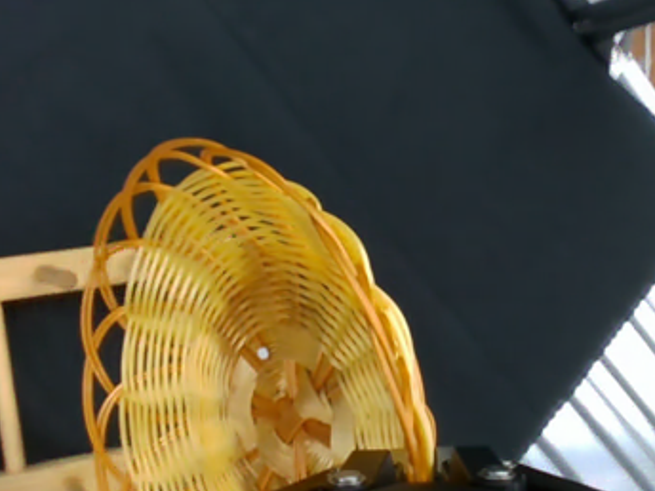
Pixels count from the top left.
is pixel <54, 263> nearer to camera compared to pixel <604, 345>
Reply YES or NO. YES
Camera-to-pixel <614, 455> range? 63.3 centimeters
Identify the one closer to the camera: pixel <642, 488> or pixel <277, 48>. pixel <277, 48>
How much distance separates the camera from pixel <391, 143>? 56.2 centimeters
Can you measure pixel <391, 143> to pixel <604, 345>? 22.8 centimeters
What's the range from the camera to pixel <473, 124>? 58.5 centimeters
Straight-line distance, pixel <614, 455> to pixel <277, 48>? 38.6 centimeters
